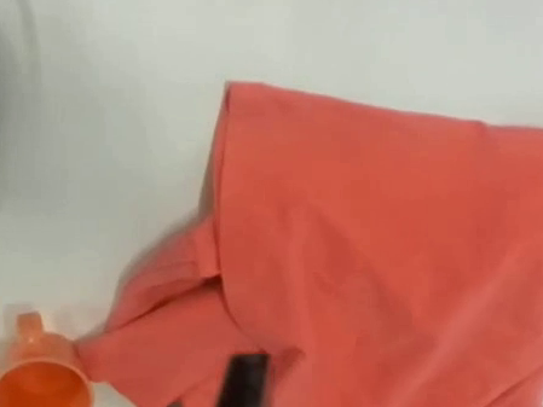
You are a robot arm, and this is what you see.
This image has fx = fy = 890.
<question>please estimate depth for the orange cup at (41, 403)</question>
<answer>526mm</answer>
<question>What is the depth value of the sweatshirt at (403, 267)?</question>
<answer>493mm</answer>
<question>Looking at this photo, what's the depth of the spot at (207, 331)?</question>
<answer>519mm</answer>
